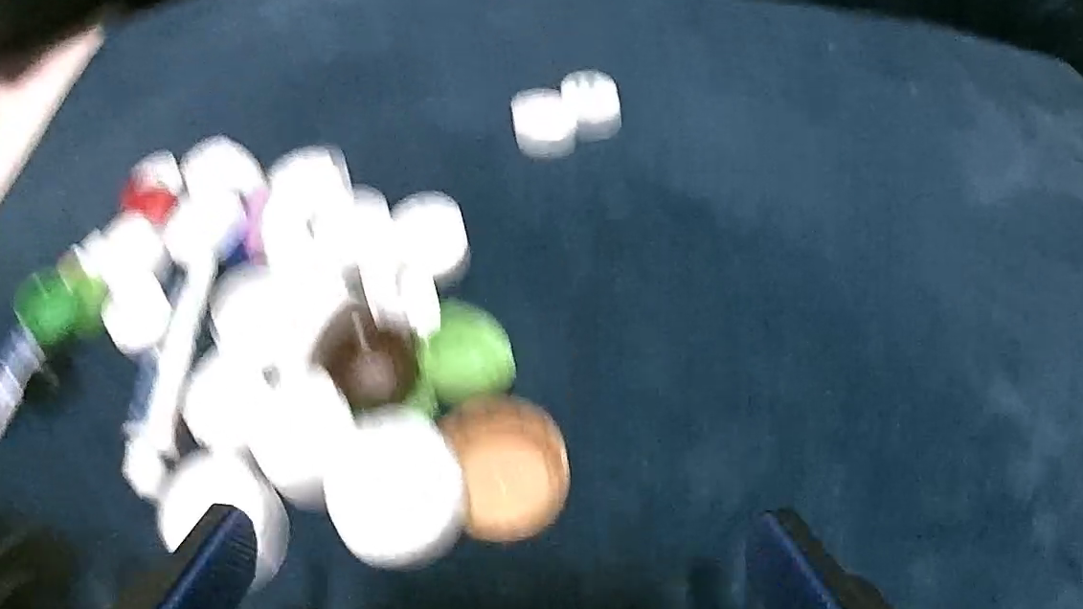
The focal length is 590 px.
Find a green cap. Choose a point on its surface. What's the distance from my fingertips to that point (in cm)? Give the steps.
Where the fingertips would meet: at (498, 517), depth ≈ 12.9 cm
Green cap: at (466, 360), depth ≈ 19.0 cm
Ahead = object depth - fingertip depth = 19.0 - 12.9 = 6.1 cm
Right of the fingertips ≈ -1.0 cm
Down from the fingertips ≈ -3.5 cm
Straight-line distance = √(ahead² + right² + down²) = √(6.1² + (-1.0)² + (-3.5)²) = 7.1 cm
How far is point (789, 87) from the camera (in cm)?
28.7
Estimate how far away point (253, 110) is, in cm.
30.3
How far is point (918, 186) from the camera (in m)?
0.24
